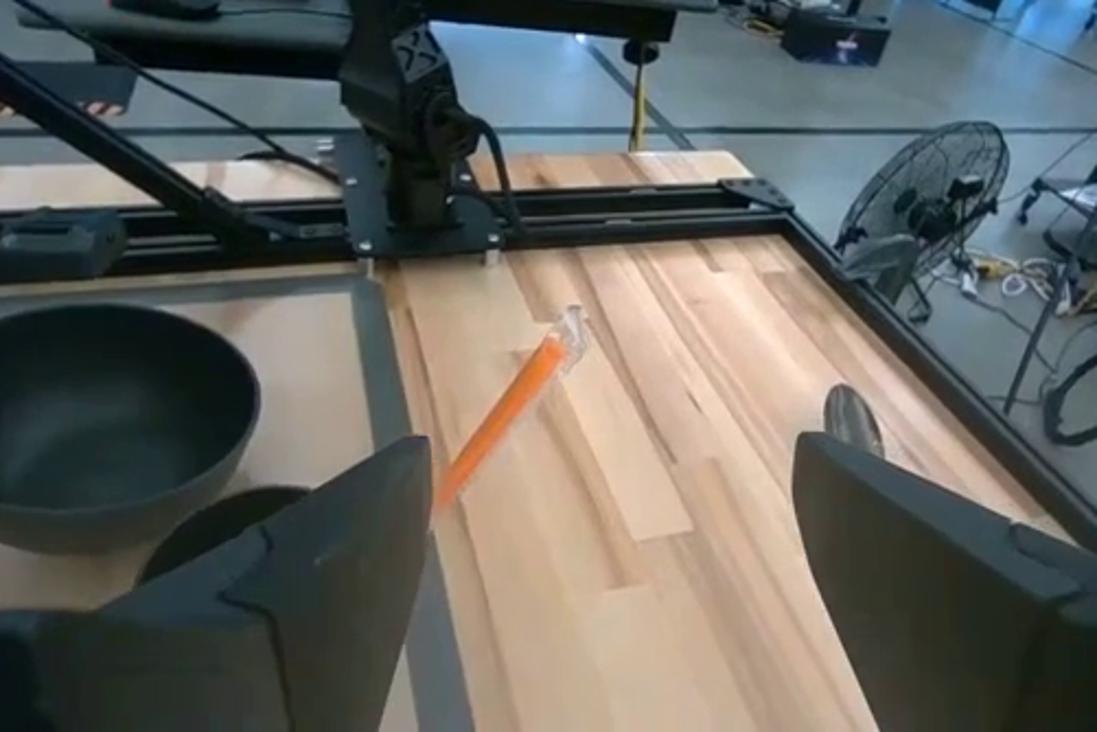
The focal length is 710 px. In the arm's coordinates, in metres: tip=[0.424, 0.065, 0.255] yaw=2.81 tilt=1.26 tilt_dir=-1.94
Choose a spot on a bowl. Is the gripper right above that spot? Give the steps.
Bowl: pixel (73, 437)
Spot straight below the gripper: below the picture
Error right in the picture ≈ -0.258 m
Error up in the picture ≈ 0.202 m
Picture right, in the arm's axes = (cos(yaw), sin(yaw)) = (cos(2.81), sin(2.81)) = (-0.946, 0.326)
Picture up, in the arm's axes = (-sin(yaw), cos(yaw)) = (-0.326, -0.946)
Move = error right × picture right + error up × picture up = -0.258 × (-0.946, 0.326) + 0.202 × (-0.326, -0.946) = (0.178, -0.275) m
Target = tip + move = (0.424, 0.065) + (0.178, -0.275) = (0.602, -0.210) m
Length of the move = √(0.178² + (-0.275)²) = 0.328 m
Lined up (within 0.02 m)? 0.328 ≥ 0.02, so no
